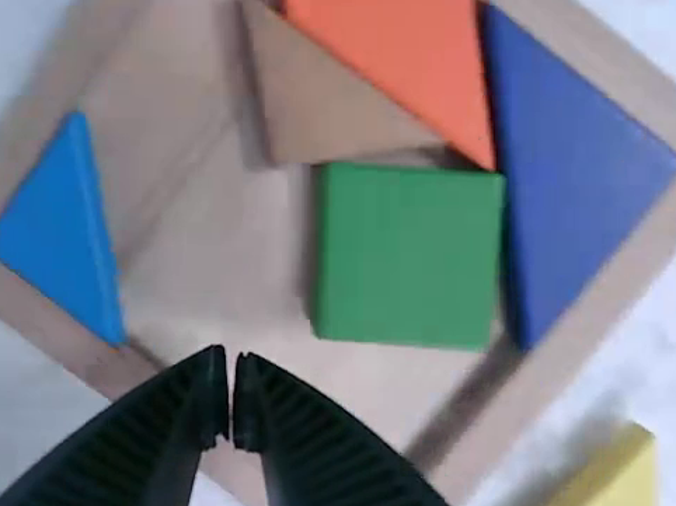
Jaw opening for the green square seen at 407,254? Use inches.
Side to side, the width of the green square seen at 407,254 is about 1.5 in.

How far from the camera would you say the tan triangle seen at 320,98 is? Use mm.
Seen from the camera, the tan triangle seen at 320,98 lies at a depth of 124 mm.

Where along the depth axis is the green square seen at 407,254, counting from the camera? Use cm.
The range from the camera to the green square seen at 407,254 is 12.6 cm.

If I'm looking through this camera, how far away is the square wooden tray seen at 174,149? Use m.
Measured from the camera, the square wooden tray seen at 174,149 is 0.132 m away.

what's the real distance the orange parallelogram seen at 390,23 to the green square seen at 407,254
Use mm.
A straight line from the orange parallelogram seen at 390,23 to the green square seen at 407,254 would be 44 mm long.

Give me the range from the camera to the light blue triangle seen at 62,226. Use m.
The estimated depth of the light blue triangle seen at 62,226 from the camera is 0.130 m.

